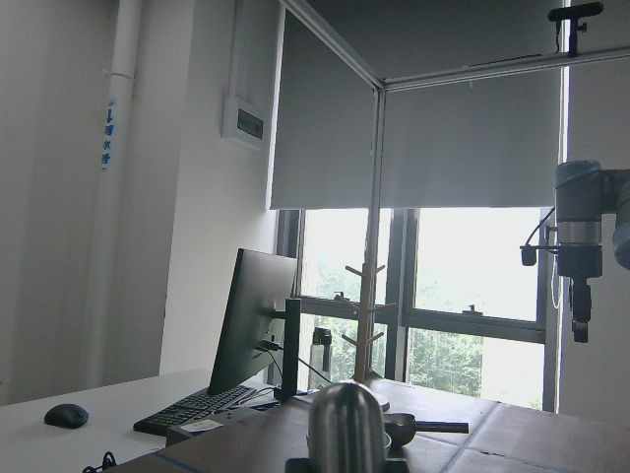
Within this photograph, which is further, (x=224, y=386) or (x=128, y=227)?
(x=128, y=227)

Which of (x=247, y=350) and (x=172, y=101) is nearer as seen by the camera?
(x=247, y=350)

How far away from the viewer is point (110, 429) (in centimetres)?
108.9

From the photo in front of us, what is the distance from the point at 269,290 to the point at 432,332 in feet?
5.88

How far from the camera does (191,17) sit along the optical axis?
93.12 inches

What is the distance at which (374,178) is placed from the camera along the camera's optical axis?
1462mm

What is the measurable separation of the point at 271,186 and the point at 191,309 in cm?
102.5

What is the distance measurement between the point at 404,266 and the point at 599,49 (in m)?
1.81

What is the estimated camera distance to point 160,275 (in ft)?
7.61

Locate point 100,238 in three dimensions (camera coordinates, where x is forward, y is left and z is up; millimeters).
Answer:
(2394, 1121, 1)

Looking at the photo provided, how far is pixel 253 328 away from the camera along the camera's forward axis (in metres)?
1.13

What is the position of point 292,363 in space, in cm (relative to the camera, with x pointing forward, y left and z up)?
(118.7, 5.9, -32.1)

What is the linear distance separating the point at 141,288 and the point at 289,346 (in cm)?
144.8

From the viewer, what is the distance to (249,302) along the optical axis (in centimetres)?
106.8

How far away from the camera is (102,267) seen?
7.838ft

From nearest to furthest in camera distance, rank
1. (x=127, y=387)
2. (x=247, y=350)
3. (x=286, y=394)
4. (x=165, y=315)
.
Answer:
(x=247, y=350) → (x=286, y=394) → (x=127, y=387) → (x=165, y=315)

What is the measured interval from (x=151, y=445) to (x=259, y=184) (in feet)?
7.02

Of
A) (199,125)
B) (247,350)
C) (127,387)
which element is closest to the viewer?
(247,350)

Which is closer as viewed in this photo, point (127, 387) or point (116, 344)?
point (127, 387)

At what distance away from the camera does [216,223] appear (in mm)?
2623

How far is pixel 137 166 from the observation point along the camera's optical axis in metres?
2.45

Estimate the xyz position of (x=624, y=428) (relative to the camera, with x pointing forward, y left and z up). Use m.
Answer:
(1.055, -0.717, -0.438)

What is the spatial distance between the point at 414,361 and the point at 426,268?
0.57 metres
